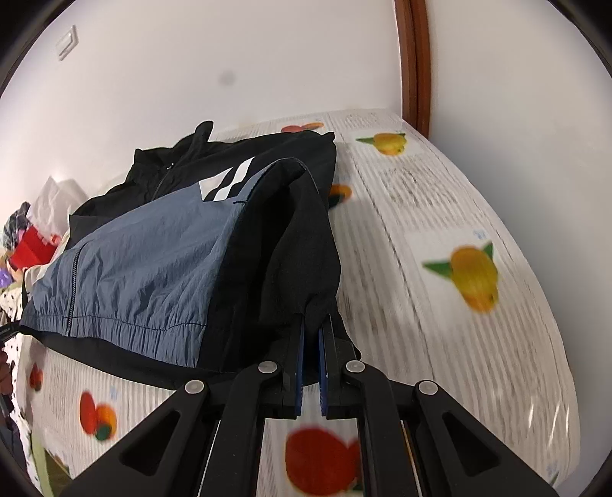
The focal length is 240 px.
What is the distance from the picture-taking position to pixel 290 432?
12.2cm

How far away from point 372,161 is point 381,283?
0.623 ft

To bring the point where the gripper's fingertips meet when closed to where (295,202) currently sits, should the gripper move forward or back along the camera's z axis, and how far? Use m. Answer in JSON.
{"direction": "forward", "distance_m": 0.028}

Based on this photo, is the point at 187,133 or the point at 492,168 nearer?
the point at 492,168

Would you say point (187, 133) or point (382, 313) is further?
point (187, 133)

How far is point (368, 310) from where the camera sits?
0.549ft

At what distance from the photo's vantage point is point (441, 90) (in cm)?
32.2

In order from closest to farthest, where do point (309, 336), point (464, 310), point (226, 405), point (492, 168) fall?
point (226, 405) → point (309, 336) → point (464, 310) → point (492, 168)

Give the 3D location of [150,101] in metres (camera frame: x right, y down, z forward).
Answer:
(-0.381, -0.390, 0.380)

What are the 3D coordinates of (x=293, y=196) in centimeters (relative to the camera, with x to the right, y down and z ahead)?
(-0.9, -4.5, 16.0)

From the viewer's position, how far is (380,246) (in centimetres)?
20.1

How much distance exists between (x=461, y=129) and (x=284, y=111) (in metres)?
0.376

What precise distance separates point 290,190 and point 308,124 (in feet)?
1.107

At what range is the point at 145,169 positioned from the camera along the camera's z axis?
1.191ft

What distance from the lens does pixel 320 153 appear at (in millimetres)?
271

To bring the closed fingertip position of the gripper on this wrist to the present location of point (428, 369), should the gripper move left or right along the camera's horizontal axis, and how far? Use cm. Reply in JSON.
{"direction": "right", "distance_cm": 8.1}

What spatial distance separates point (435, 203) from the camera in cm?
22.5

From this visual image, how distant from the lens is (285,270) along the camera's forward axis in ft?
0.414

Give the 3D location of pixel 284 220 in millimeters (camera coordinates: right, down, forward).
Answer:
(-15, -28, 156)

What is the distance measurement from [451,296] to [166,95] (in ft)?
2.134

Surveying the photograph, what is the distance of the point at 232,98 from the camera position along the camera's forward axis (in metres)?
0.416

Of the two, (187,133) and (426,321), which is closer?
(426,321)

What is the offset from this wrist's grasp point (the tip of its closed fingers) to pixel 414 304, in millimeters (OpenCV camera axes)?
(80, -4, 34)

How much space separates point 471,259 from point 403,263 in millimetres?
68

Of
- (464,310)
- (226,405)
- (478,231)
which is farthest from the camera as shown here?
(478,231)

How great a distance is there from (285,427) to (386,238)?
6.88 inches

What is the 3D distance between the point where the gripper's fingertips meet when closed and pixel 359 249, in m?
0.098
